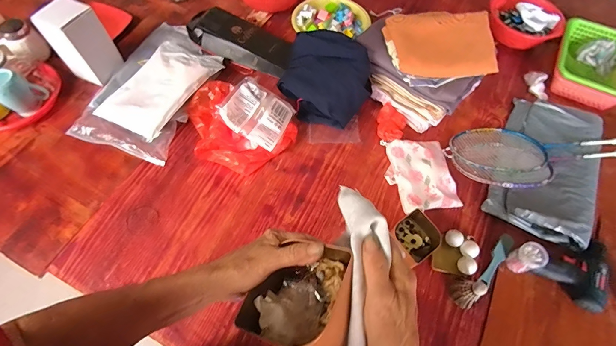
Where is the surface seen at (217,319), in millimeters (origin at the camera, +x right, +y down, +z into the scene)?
(-192, 312, 683)

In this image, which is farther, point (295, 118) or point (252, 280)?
point (295, 118)

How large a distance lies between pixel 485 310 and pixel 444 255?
0.138 metres

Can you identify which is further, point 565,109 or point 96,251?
point 565,109

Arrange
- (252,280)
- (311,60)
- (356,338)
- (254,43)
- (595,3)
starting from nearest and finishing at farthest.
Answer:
(356,338) < (252,280) < (311,60) < (254,43) < (595,3)

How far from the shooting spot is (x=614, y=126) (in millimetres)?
952

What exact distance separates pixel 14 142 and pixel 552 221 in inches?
54.22

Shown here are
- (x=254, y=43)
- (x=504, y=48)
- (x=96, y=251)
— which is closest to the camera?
(x=96, y=251)

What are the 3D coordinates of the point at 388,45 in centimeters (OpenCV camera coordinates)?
(21.9, -34.8, 87.5)

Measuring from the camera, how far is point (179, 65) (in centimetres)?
95.3

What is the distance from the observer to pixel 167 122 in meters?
0.865

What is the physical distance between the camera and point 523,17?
1073 millimetres

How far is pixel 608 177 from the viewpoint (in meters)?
0.880

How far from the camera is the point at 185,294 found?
31.6 cm

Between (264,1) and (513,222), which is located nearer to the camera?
(513,222)

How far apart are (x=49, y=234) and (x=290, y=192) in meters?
0.572

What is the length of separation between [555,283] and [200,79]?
102.0cm

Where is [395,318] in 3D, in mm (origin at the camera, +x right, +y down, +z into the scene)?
(73, 121, 267)

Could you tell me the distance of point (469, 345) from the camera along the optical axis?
0.675 meters

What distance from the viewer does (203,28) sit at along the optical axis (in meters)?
1.012

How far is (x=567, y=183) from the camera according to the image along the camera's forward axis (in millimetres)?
812

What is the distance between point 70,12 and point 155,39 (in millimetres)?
249

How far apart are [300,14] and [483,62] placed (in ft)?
1.918
